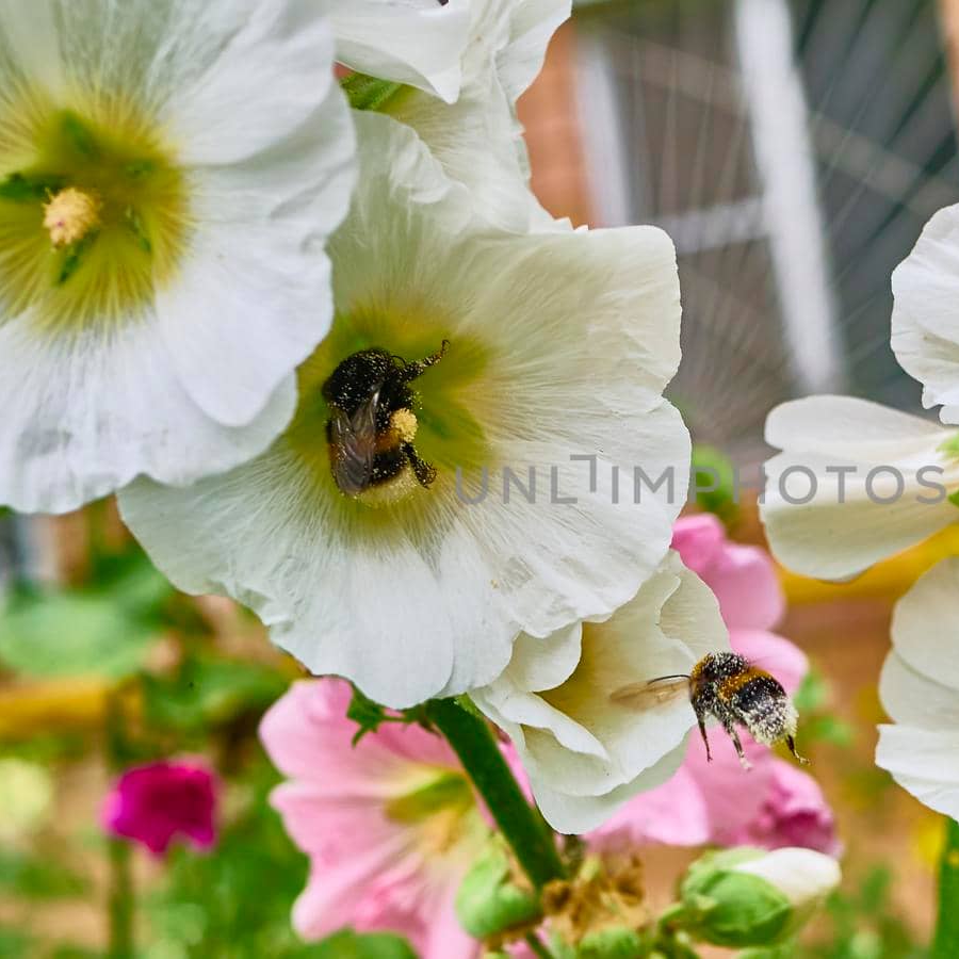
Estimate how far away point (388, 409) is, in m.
0.269
